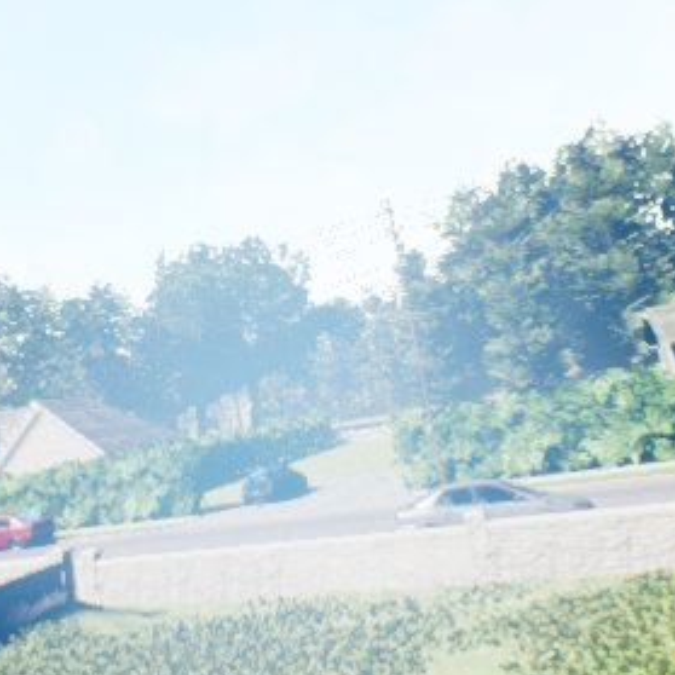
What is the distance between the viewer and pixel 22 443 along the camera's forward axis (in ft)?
170

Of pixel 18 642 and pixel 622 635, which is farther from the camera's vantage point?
pixel 18 642

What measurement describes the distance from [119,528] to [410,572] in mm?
22287

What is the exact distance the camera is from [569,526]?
1661 centimetres

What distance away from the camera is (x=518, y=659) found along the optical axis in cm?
1035

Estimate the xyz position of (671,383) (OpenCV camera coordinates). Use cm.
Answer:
(1226, 171, 3114)

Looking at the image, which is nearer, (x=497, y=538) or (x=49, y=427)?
(x=497, y=538)

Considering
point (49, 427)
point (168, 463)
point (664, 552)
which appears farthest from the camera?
point (49, 427)

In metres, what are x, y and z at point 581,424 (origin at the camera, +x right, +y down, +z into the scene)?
(9.23, 3.38, 31.83)

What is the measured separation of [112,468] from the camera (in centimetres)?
3815

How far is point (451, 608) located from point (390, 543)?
2.79 m

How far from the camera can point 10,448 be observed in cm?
5215

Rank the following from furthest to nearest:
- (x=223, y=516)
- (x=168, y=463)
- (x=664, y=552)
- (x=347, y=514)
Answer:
(x=168, y=463) > (x=223, y=516) > (x=347, y=514) > (x=664, y=552)

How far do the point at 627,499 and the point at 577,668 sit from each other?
641 inches

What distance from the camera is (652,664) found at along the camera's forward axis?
9292 mm

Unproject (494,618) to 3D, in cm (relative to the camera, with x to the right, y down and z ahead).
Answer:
(248, 463, 1345)

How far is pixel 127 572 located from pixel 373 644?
32.2 ft

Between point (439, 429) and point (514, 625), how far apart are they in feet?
70.7

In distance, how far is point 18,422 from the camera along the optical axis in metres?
51.4

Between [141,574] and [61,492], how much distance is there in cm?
2201

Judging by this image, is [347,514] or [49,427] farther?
[49,427]

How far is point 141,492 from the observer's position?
37254 millimetres

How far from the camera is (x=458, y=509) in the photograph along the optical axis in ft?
67.0
